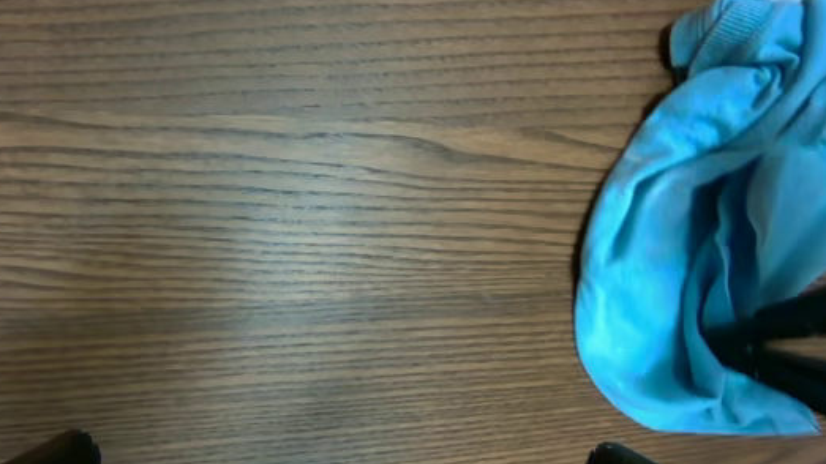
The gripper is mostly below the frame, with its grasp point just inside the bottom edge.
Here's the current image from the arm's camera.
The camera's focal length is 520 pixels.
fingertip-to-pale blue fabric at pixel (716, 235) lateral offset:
Right: 18 cm
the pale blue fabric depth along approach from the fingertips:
16 cm
